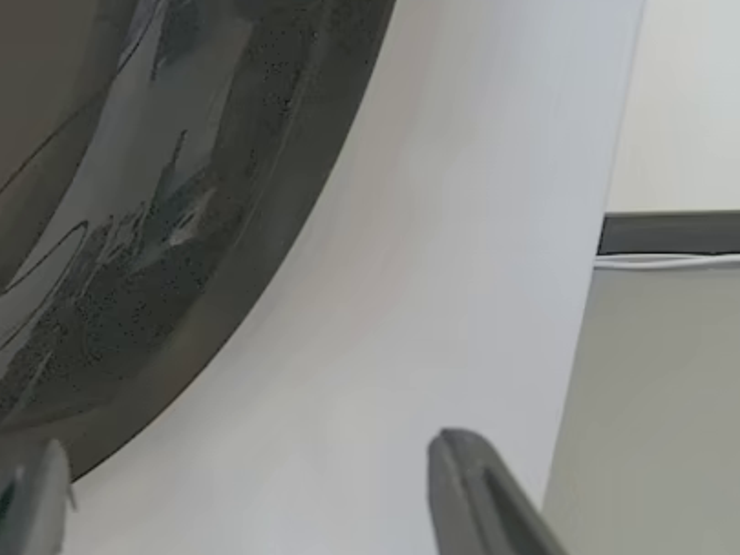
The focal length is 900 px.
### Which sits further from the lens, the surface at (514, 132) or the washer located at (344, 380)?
washer located at (344, 380)

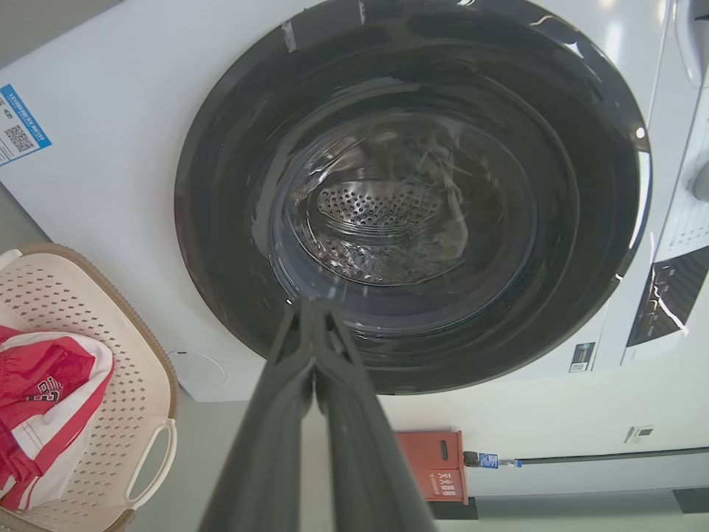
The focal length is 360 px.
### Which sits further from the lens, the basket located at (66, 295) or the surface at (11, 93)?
basket located at (66, 295)

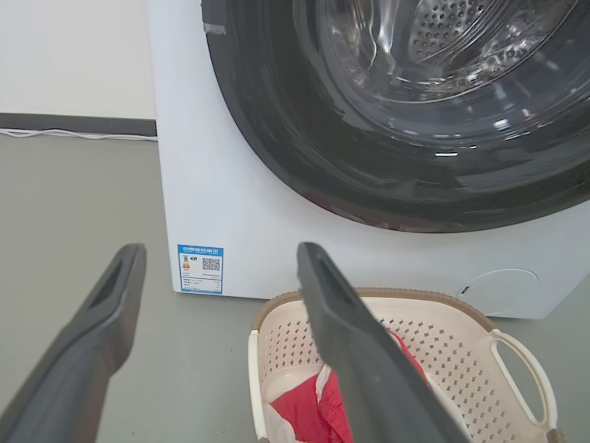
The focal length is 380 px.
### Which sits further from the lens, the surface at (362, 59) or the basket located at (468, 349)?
basket located at (468, 349)

